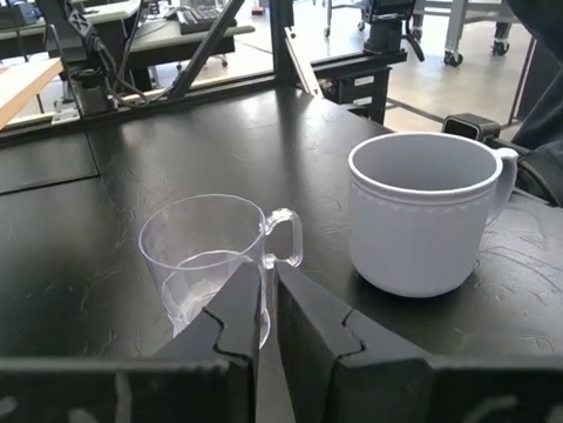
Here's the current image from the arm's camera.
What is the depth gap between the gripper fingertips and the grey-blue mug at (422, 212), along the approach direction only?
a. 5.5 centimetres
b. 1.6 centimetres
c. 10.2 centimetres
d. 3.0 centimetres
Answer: c
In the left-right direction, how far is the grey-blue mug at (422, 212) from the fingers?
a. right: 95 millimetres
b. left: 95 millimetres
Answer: a
